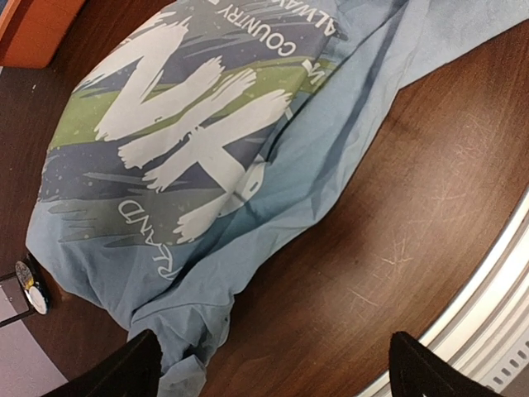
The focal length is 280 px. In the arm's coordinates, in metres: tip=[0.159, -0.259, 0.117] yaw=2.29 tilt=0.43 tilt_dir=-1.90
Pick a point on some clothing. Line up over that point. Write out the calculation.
Clothing: pixel (217, 134)
Where the gripper would land: (308, 271)
Gap right in the picture ≈ -0.053 m
Gap up in the picture ≈ 0.094 m
Picture right, in the arm's axes = (cos(yaw), sin(yaw)) = (cos(2.29), sin(2.29)) = (-0.659, 0.752)
Picture up, in the arm's axes = (-sin(yaw), cos(yaw)) = (-0.752, -0.659)
Move = gap right · picture right + gap up · picture up = -0.053 · (-0.659, 0.752) + 0.094 · (-0.752, -0.659) = (-0.036, -0.102) m
Target = tip + move = (0.159, -0.259) + (-0.036, -0.102) = (0.123, -0.361) m
Length of the move = √((-0.036)² + (-0.102)²) = 0.108 m
Lined up to begin with (within 0.02 m)? 0.108 ≥ 0.02, so no
